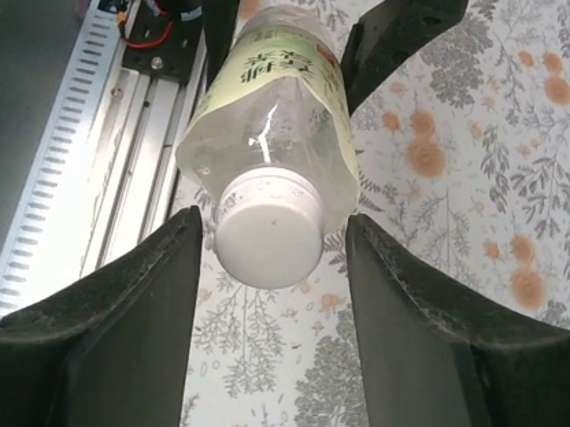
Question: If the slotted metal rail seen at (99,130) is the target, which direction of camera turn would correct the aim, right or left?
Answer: Left.

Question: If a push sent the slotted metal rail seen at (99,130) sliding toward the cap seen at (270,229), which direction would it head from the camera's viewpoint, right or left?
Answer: Right.

